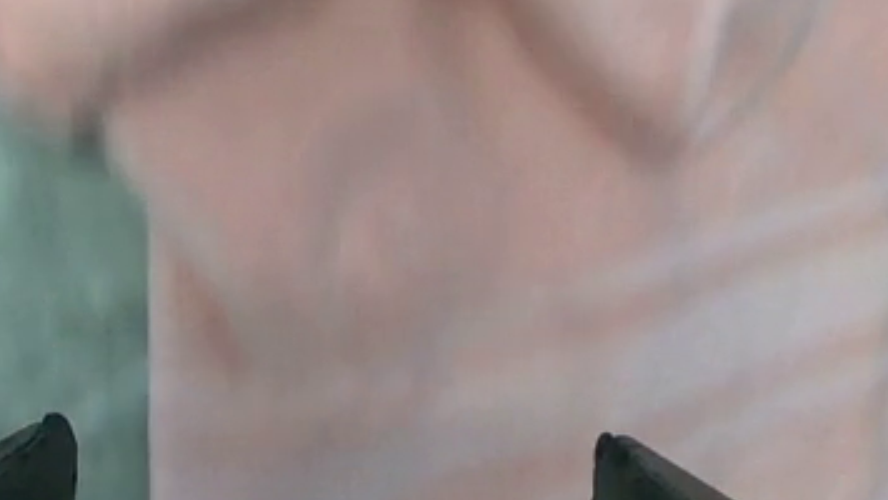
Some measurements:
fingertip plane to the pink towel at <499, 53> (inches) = 8
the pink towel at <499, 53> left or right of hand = right
